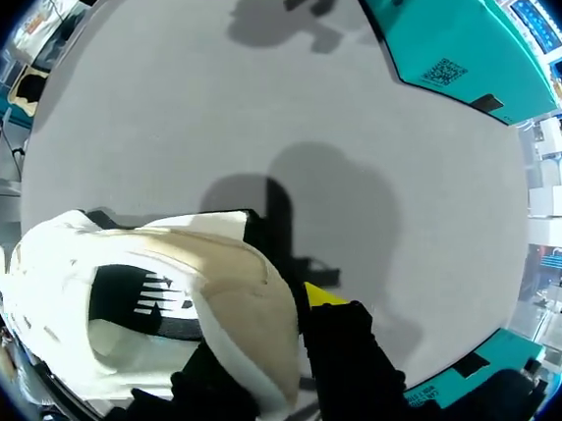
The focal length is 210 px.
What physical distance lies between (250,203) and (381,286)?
0.446ft

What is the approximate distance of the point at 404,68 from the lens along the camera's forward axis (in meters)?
0.152

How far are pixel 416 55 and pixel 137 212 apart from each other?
30.1 centimetres

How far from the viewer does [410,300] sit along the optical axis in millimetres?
165

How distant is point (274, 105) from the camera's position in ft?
0.523

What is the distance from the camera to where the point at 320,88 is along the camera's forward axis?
161mm

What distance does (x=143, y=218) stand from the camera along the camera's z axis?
0.154 metres

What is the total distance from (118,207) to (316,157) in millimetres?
186

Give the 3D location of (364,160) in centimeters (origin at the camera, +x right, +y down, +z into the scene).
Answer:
(7.0, -4.2, 16.3)

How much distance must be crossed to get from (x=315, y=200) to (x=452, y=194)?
157 millimetres

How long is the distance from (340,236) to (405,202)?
2.76 inches

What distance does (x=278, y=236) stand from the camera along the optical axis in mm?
160

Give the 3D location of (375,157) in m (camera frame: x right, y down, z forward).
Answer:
(0.082, -0.046, 0.163)

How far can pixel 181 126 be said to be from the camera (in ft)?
0.511

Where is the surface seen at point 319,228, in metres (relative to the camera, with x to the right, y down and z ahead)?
(0.030, 0.014, 0.161)

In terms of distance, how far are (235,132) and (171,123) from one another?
2.45 inches

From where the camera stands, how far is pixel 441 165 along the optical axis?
0.548 feet

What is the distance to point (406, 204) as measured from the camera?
6.48 inches
